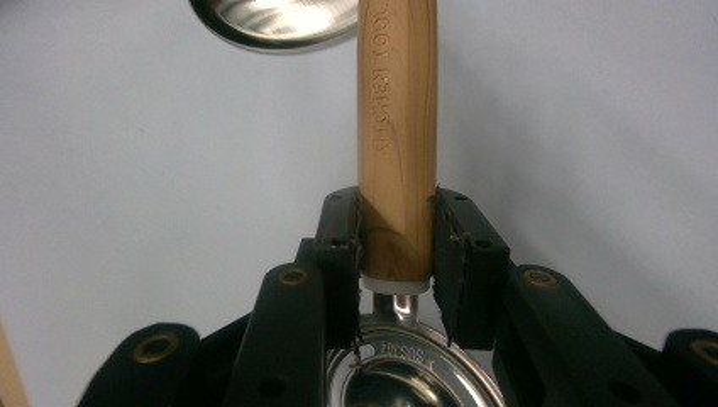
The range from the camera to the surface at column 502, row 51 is 0.179 m.
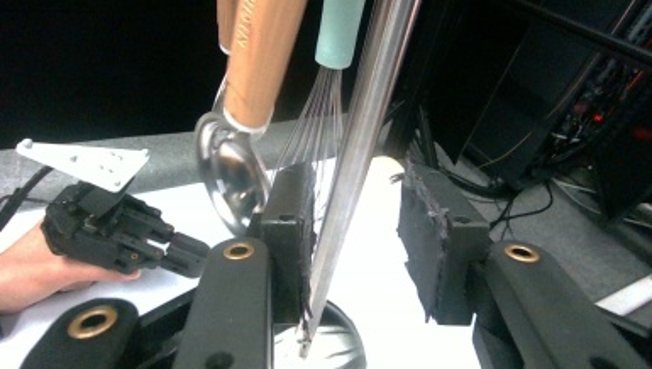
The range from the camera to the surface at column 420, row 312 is 0.419 m.
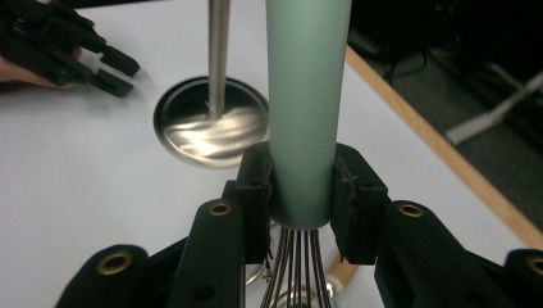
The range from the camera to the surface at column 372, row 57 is 1.583 m.
